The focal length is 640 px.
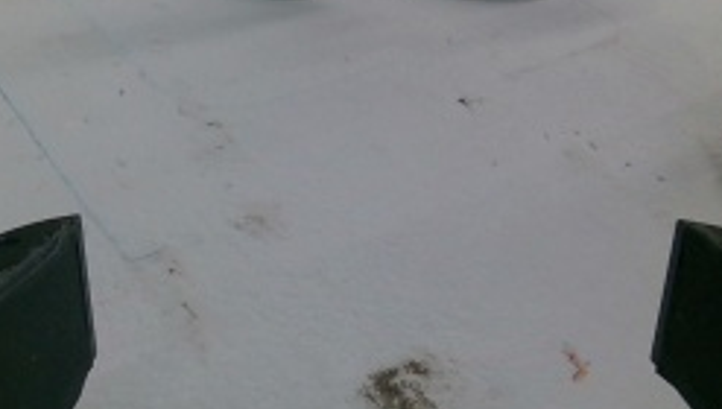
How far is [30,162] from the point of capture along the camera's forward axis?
210 mm

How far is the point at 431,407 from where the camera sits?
17.2 centimetres

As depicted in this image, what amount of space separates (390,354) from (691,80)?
0.27 metres

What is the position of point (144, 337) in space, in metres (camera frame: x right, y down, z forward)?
(-0.059, 0.036, 0.169)

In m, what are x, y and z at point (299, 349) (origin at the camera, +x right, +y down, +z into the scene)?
(-0.017, 0.040, 0.176)

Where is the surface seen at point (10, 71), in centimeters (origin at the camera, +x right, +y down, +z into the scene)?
(-14.1, -5.4, 24.4)

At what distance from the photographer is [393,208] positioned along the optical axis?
22.9 cm

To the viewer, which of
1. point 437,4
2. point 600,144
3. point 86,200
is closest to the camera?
point 86,200

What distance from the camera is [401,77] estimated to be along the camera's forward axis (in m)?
0.30

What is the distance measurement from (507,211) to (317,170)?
2.84 inches

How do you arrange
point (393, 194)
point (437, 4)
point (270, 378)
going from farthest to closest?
point (437, 4) > point (393, 194) > point (270, 378)

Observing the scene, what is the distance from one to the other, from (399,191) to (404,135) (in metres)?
0.04

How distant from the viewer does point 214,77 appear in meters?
0.27

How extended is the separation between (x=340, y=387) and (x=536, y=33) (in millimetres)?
265

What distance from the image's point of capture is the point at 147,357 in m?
0.16

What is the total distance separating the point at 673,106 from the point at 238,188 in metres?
0.23

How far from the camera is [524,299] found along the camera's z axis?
20.9 centimetres

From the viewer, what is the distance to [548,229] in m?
0.24

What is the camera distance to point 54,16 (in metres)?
0.28

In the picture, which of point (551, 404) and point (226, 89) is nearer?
point (551, 404)

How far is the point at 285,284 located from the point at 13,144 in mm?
111

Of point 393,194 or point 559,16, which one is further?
point 559,16

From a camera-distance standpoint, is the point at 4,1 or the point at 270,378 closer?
the point at 270,378
